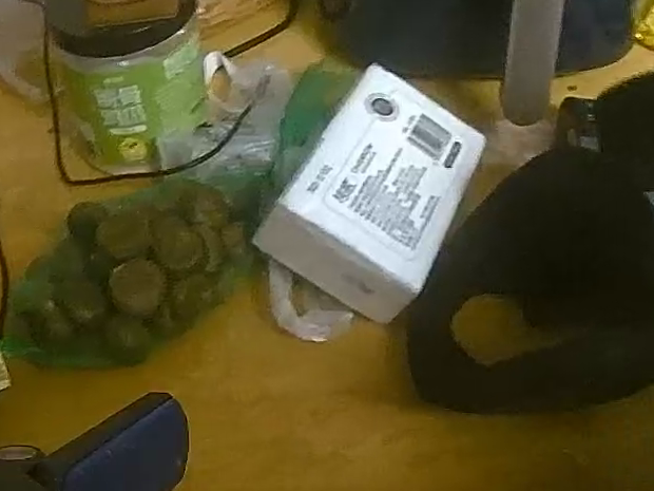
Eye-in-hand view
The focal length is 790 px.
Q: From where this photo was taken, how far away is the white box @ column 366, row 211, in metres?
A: I'd say 0.398 metres.
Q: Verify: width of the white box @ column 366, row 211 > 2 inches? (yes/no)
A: yes
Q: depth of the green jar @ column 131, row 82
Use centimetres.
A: 42.5 centimetres from the camera.
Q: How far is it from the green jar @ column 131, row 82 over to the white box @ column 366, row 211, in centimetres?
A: The distance is about 16.3 centimetres.
